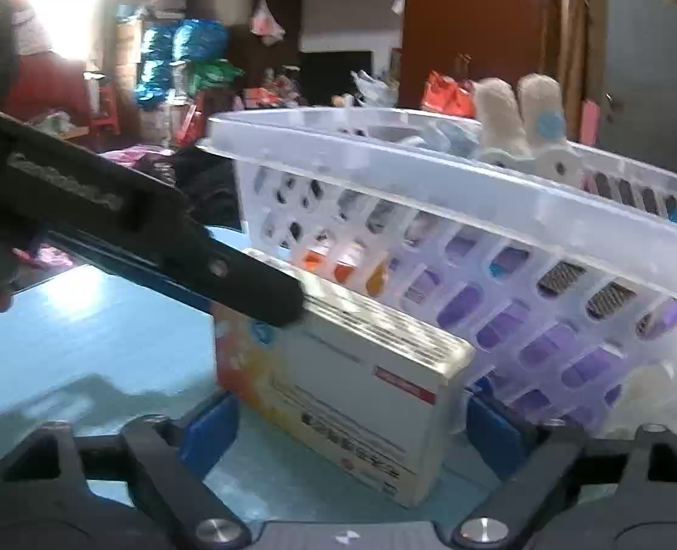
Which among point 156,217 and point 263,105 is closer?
point 156,217

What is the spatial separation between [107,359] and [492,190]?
0.219 metres

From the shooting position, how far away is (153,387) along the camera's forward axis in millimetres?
215

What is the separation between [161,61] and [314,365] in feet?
10.561

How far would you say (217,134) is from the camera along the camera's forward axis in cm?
19.6

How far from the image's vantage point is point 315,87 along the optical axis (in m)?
2.809

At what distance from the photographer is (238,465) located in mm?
172

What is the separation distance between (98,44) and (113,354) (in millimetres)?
3523

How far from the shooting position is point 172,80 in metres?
2.719

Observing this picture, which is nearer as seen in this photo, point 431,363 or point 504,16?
point 431,363

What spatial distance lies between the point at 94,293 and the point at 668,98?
2578 mm

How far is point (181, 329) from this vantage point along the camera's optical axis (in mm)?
265

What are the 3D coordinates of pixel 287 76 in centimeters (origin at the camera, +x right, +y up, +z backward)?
(-35.8, 136.0, -289.1)

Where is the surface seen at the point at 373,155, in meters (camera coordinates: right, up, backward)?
(0.011, 0.038, -0.142)

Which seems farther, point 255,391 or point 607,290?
point 255,391

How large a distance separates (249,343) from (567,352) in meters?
0.126

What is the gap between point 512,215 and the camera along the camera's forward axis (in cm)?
11.5

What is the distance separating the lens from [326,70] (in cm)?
275.6

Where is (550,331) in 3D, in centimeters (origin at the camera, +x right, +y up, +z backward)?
(6.5, -1.7, -12.8)

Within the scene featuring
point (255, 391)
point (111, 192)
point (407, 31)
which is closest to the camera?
point (111, 192)

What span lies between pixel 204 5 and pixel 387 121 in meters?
3.344

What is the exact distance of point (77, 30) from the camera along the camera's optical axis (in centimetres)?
256.4

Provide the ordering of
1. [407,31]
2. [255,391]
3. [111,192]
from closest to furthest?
[111,192] → [255,391] → [407,31]
